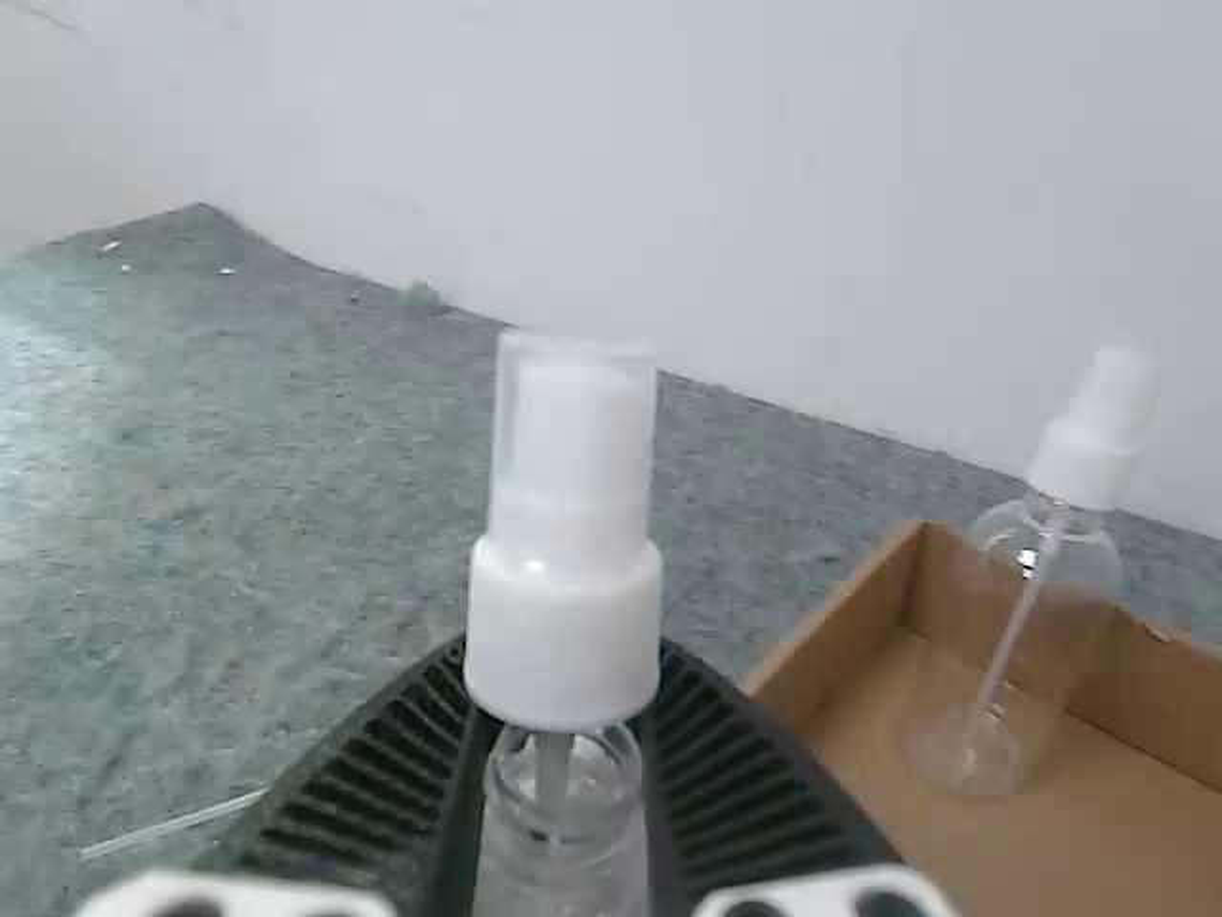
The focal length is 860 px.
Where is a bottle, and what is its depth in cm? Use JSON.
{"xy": [566, 562], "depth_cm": 10.2}
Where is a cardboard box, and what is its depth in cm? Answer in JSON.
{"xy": [1148, 753], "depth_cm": 29.2}
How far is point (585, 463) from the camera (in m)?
0.10
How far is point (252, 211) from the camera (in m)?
0.66
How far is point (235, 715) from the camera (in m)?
0.28
